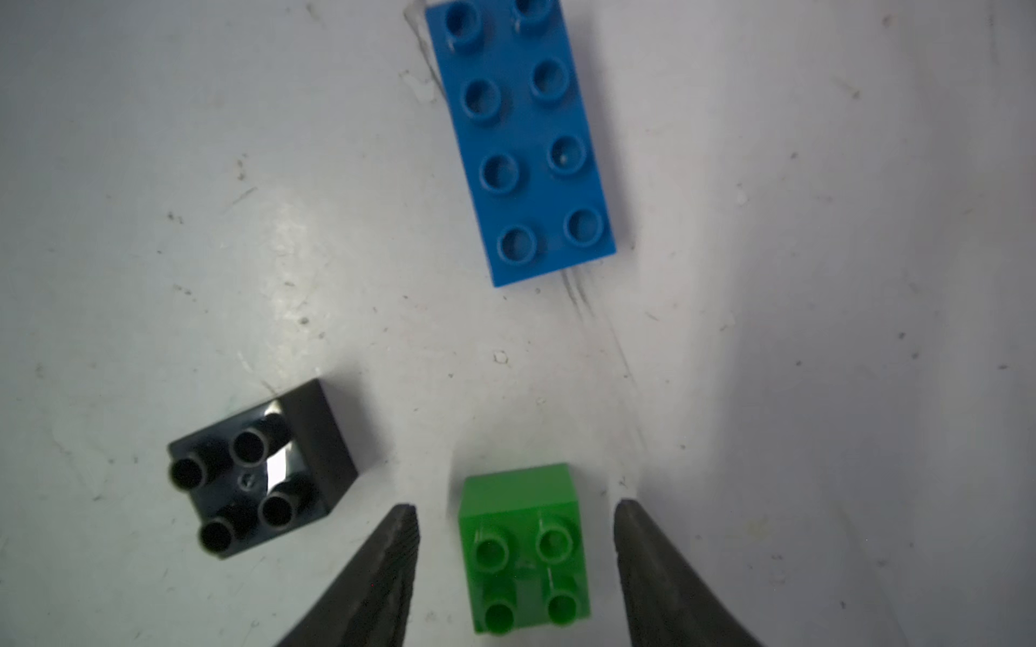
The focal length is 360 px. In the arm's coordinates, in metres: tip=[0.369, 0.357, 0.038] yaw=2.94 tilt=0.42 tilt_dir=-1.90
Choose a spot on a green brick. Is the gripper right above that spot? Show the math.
Green brick: pixel (519, 508)
Going straight down, the gripper lands at: (513, 520)
Error right in the image ≈ 0.002 m
Error up in the image ≈ 0.002 m
Image right, in the arm's axes = (cos(yaw), sin(yaw)) = (cos(2.94), sin(2.94)) = (-0.980, 0.200)
Image up, in the arm's axes = (-sin(yaw), cos(yaw)) = (-0.200, -0.980)
Move = error right × image right + error up × image up = 0.002 × (-0.980, 0.200) + 0.002 × (-0.200, -0.980) = (-0.002, -0.002) m
Target = tip + move = (0.369, 0.357) + (-0.002, -0.002) = (0.367, 0.355) m
Length of the move = √((-0.002)² + (-0.002)²) = 0.003 m
Lined up (within 0.02 m)? 0.003 < 0.02, so yes
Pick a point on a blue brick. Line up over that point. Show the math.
Blue brick: pixel (502, 41)
Going straight down, the gripper lands at: (513, 520)
Error right in the image ≈ -0.004 m
Error up in the image ≈ 0.111 m
Image right, in the arm's axes = (cos(yaw), sin(yaw)) = (cos(2.94), sin(2.94)) = (-0.980, 0.200)
Image up, in the arm's axes = (-sin(yaw), cos(yaw)) = (-0.200, -0.980)
Move = error right × image right + error up × image up = -0.004 × (-0.980, 0.200) + 0.111 × (-0.200, -0.980) = (-0.018, -0.110) m
Target = tip + move = (0.369, 0.357) + (-0.018, -0.110) = (0.351, 0.247) m
Length of the move = √((-0.018)² + (-0.110)²) = 0.111 m
Lined up before moving (within 0.02 m)? 0.111 ≥ 0.02, so no
